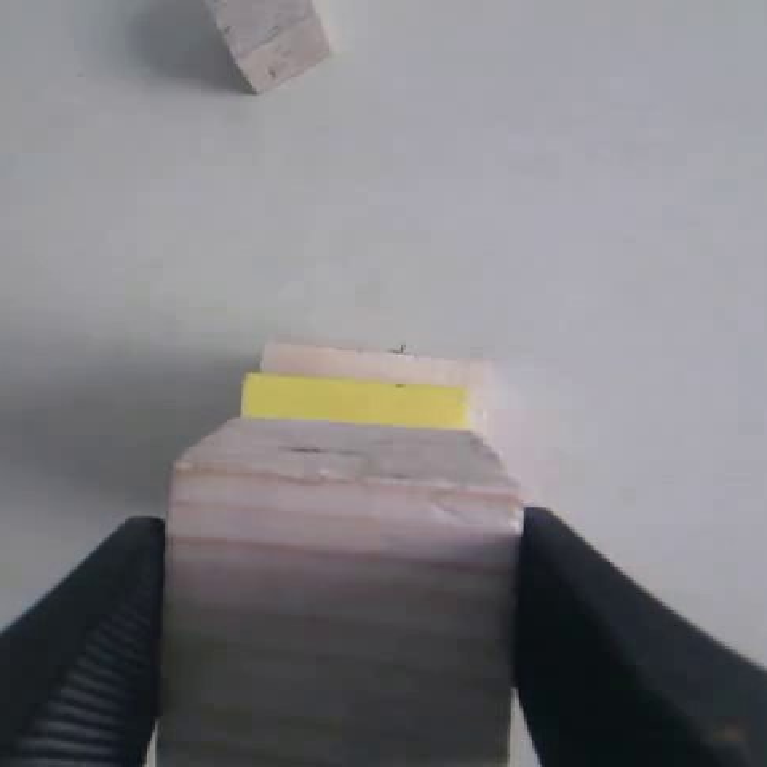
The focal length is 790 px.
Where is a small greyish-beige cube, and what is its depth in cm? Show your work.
Location: (341, 555)
Edges: (166, 591), (511, 605)
Size in the image = √((511 − 166)² + (605 − 591)²) = 345 px
Physical size ≈ 5.1 cm
Depth = focal length × physical size / size in the image = 790 × 5.1 / 345 = 11.7 cm
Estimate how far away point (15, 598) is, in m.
0.369
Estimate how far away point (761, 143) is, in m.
0.326
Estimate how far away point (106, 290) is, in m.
0.370
